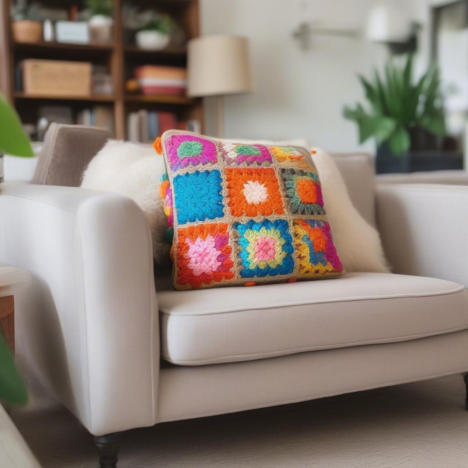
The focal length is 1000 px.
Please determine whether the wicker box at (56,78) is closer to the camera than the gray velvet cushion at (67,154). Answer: No.
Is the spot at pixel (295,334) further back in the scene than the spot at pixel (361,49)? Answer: No.
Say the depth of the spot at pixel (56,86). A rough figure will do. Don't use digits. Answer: Five hundred centimetres.
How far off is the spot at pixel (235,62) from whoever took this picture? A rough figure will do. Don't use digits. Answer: Five hundred twenty centimetres.
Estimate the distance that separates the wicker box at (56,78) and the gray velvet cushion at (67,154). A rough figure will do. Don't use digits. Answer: Two hundred four centimetres.
